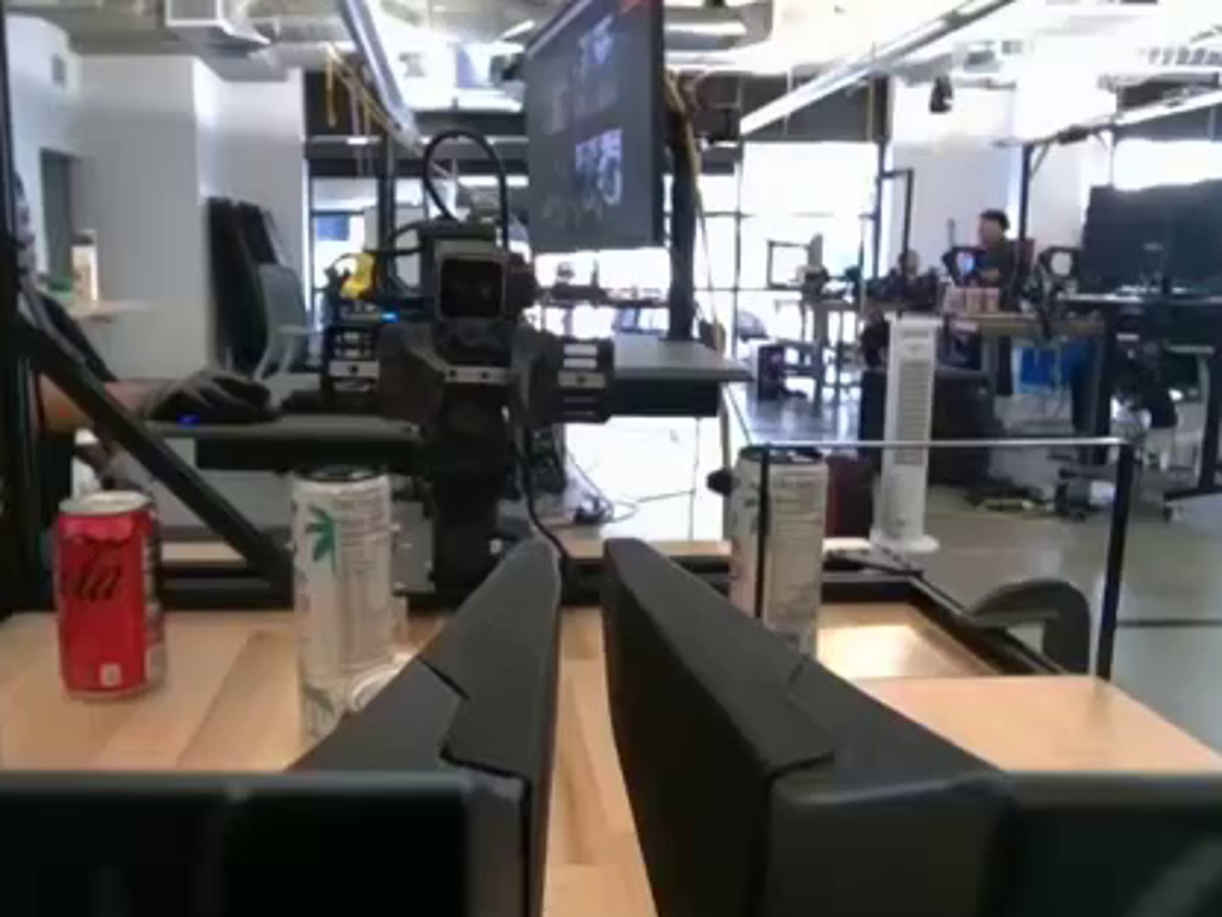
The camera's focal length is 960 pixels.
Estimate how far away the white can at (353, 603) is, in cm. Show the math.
Actual size ≈ 5.6 cm
Edges: (297, 606), (394, 602)
Apparent size = sqrt((394 - 297)^2 + (606 - 602)^2) = 97 px
Distance from the camera = focal length * actual size / apparent size = 960 * 5.6 / 97 = 55.4 cm
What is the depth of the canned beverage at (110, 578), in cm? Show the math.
Actual size ≈ 12.9 cm
Edges: (110, 492), (110, 698)
Apparent size = 698 - 492 = 206 px
Distance from the camera = focal length * actual size / apparent size = 960 * 12.9 / 206 = 60.1 cm
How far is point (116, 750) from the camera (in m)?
0.536
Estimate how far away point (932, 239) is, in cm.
520.9
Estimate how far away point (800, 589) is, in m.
0.537
